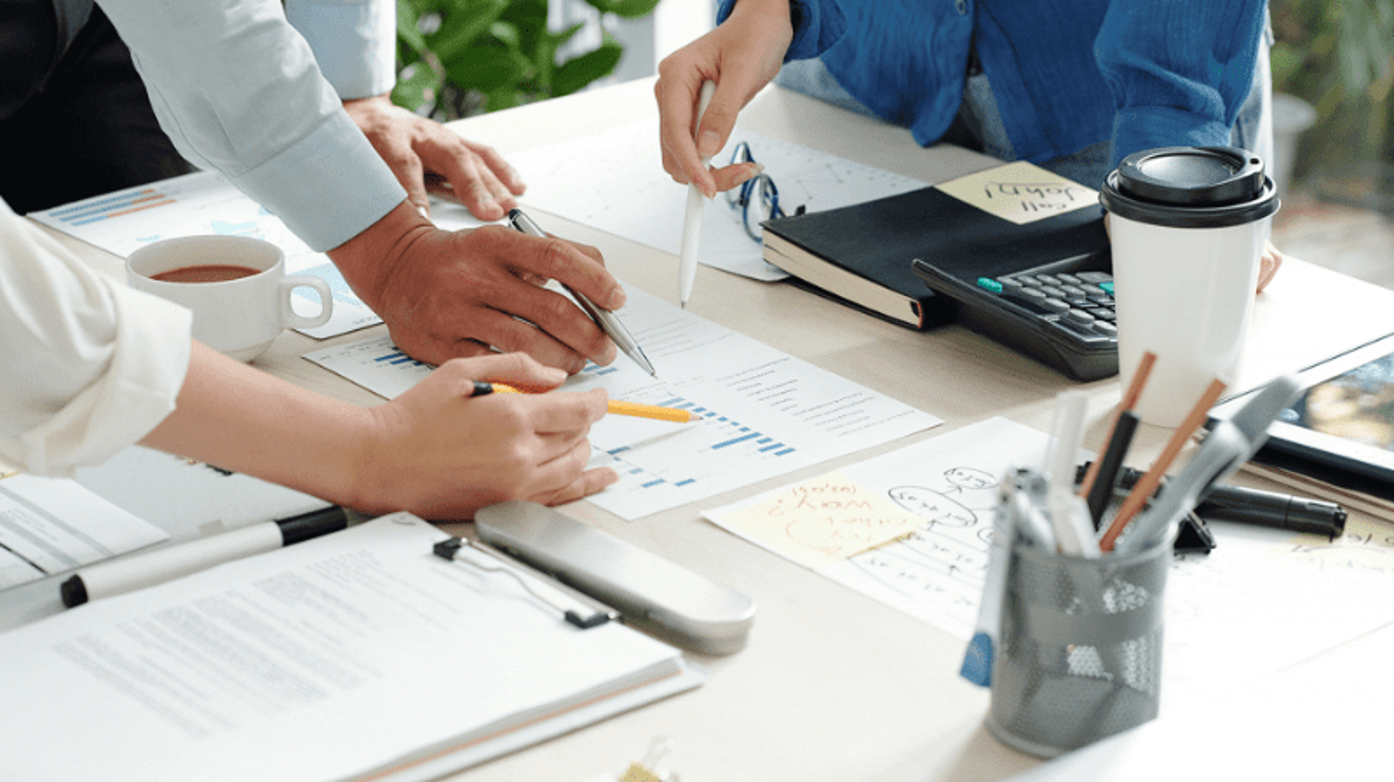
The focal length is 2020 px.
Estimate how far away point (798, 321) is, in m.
1.17
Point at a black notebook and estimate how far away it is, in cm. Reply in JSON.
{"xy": [938, 235], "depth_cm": 122.3}
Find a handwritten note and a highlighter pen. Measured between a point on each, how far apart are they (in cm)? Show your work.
Handwritten note: at (936, 530), depth ≈ 93.3 cm
Highlighter pen: at (196, 554), depth ≈ 87.7 cm
Gap in the image plane ≈ 32.8 cm
Depth gap = 93.3 − 87.7 = 5.6 cm
Total distance = √(gap in the image plane² + depth gap²) = √(32.8² + 5.6²) = 33.3 cm
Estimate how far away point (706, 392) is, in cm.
107.3
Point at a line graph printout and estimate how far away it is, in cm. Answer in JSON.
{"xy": [708, 382], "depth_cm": 108.7}
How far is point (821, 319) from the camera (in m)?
1.18
